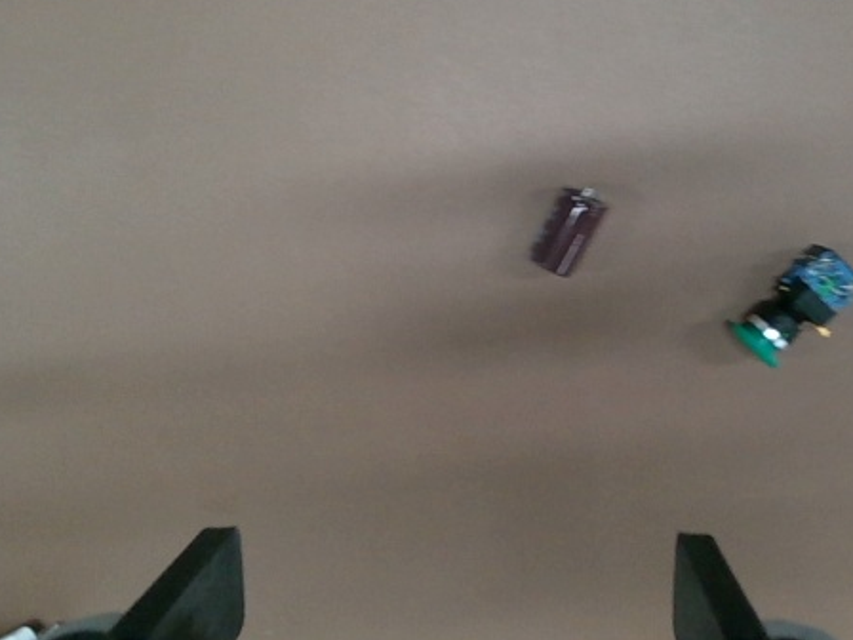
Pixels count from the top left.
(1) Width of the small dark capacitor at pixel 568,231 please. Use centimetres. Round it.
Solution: 3 centimetres.
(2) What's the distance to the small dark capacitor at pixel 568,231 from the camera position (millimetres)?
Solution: 453 millimetres.
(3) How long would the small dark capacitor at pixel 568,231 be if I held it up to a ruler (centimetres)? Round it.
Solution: 6 centimetres.
